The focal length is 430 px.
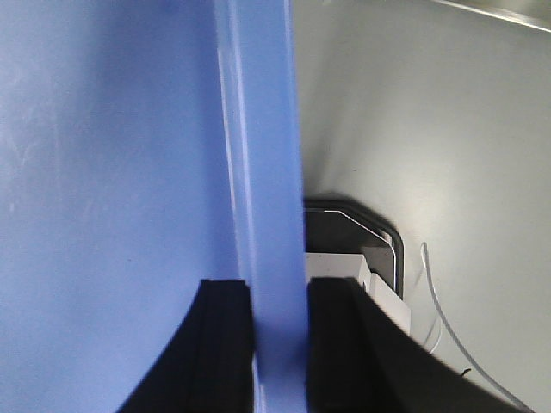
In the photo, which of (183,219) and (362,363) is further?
(183,219)

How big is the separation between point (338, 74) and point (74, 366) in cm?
100.1

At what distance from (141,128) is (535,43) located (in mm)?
1015

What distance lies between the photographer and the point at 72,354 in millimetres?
169

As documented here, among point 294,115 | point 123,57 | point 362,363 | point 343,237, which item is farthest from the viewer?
point 343,237

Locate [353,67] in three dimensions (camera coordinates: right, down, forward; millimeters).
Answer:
(187, -299, 1021)

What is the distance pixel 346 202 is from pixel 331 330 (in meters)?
1.20

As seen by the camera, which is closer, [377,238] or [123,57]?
[123,57]

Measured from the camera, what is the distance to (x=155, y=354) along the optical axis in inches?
7.26

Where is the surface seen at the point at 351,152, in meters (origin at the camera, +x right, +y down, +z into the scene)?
(0.190, -0.099, 1.059)

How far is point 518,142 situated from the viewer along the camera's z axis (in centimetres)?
90.6

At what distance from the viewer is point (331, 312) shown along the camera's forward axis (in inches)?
3.81

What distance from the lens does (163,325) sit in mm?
171

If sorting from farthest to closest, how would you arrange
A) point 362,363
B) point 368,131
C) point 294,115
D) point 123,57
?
point 368,131 → point 123,57 → point 294,115 → point 362,363

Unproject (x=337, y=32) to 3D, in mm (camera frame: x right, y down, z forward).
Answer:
(154, -399, 1064)

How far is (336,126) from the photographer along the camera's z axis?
1.12 m

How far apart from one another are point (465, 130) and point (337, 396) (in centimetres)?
92.1

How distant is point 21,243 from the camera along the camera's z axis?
158mm

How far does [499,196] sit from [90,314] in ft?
3.04

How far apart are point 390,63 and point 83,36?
0.90m

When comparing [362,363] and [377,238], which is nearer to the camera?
[362,363]

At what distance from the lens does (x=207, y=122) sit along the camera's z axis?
6.21 inches

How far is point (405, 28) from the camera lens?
96.9 cm
